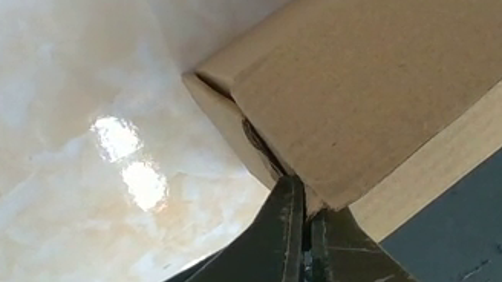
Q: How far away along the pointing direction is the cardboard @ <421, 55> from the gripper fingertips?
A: around 2.2 centimetres
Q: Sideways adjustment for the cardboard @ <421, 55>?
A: right: 2.7 centimetres
